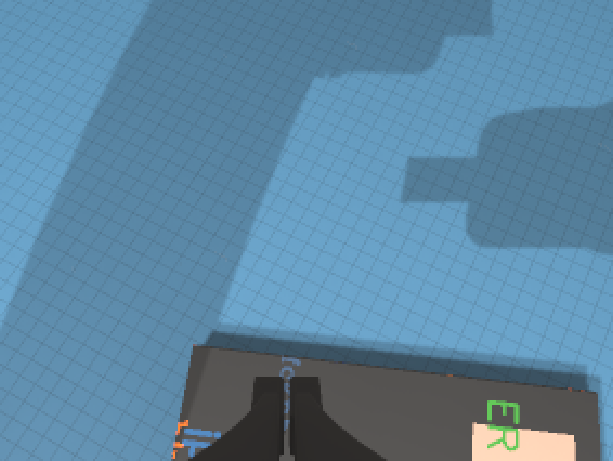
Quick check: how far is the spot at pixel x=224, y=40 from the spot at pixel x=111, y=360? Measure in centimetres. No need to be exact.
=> approx. 20 cm
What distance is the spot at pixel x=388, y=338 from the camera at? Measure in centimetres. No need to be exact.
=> approx. 35 cm
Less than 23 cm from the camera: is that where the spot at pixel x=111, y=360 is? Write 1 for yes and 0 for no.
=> 0
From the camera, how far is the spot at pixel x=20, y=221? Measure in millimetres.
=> approx. 377 mm
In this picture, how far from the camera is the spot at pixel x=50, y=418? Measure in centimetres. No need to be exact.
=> approx. 33 cm
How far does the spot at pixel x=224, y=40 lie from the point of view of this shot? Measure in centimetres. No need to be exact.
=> approx. 43 cm
